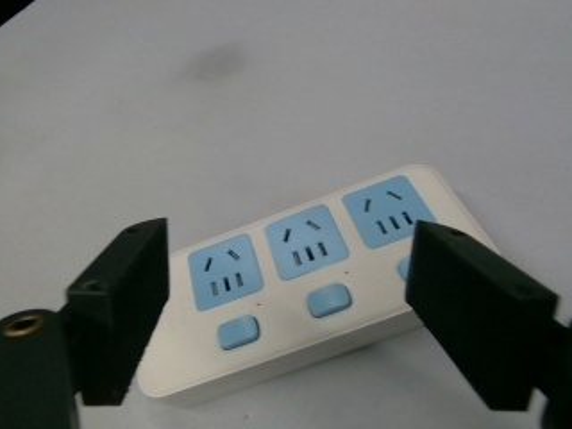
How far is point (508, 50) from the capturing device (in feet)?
0.894

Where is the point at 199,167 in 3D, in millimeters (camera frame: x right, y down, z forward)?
(-63, -34, 275)

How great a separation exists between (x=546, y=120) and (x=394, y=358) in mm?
165

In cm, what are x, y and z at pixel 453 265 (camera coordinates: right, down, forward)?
(3.4, 1.1, 8.4)

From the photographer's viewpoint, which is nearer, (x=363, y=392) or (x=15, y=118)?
(x=363, y=392)

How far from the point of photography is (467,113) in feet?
0.826

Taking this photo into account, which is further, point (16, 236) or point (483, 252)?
point (16, 236)

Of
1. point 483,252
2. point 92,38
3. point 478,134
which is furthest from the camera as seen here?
point 92,38

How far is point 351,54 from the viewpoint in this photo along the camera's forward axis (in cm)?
30.7

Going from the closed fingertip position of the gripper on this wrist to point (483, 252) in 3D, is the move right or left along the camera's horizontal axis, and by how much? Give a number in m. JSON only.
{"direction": "right", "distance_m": 0.042}

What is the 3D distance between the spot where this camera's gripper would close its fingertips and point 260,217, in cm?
12.8

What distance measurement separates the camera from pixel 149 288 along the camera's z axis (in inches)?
3.29

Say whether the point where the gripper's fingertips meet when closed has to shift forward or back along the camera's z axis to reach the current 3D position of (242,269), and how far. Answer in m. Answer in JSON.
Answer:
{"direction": "forward", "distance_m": 0.075}

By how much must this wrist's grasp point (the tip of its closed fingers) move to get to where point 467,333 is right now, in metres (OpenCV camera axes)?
(0.038, 0.017, -0.032)

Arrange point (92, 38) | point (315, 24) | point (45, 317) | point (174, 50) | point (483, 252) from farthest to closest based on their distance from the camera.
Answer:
point (92, 38)
point (174, 50)
point (315, 24)
point (483, 252)
point (45, 317)

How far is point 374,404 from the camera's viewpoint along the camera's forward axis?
0.172 m

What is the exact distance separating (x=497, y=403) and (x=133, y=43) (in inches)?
17.40

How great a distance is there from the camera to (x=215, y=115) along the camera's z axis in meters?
0.304

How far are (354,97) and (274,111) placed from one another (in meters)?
0.059

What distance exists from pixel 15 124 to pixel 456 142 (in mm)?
399

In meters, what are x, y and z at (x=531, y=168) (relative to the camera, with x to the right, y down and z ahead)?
(0.132, -0.025, 0.222)

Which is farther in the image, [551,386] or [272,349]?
[272,349]

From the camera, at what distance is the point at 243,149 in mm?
276

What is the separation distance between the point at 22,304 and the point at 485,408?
0.264 metres

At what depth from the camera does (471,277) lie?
0.079 metres

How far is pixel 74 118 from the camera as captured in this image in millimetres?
347

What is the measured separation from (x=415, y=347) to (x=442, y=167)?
108mm
